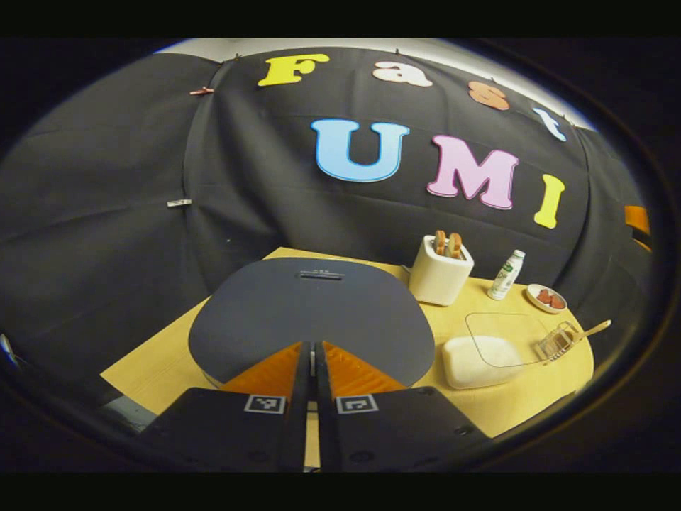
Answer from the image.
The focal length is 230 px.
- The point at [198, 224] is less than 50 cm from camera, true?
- No.
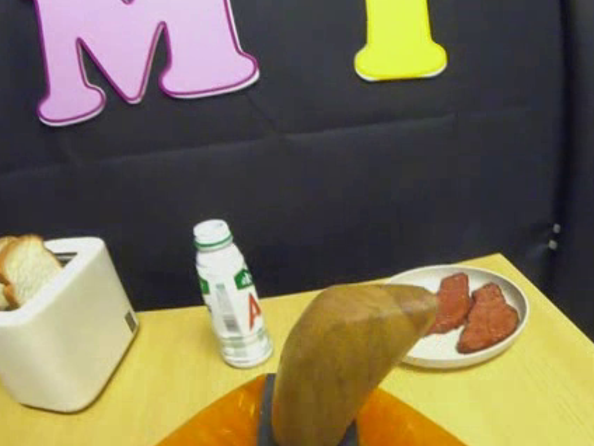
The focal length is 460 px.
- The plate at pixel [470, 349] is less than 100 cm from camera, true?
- Yes.
